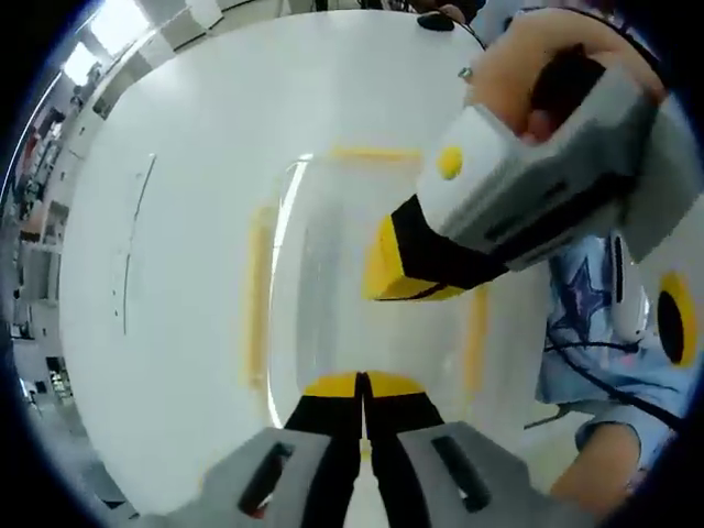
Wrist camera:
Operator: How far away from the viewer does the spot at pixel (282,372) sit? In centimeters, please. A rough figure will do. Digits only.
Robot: 19
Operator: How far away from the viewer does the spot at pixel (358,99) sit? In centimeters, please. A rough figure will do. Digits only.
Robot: 23
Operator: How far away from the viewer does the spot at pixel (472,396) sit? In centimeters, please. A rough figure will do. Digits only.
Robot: 18
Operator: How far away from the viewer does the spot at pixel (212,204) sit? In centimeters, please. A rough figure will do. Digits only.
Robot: 22
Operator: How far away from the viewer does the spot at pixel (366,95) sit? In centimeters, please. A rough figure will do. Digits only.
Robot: 23
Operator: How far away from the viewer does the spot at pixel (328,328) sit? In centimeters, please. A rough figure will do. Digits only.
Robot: 19
